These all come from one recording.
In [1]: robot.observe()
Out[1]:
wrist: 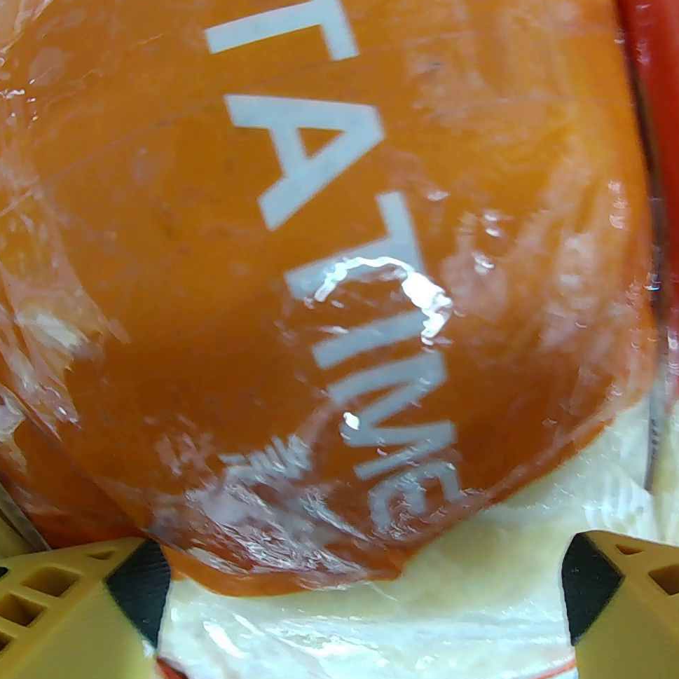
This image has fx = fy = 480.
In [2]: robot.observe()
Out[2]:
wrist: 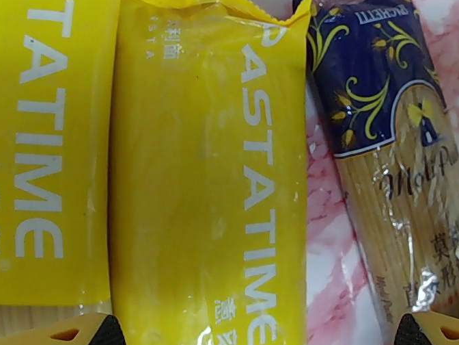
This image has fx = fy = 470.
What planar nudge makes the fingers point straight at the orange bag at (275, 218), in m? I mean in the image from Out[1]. Left by 0.006 metres, then up by 0.068 metres
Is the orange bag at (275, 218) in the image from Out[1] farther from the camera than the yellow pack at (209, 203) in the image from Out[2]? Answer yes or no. No
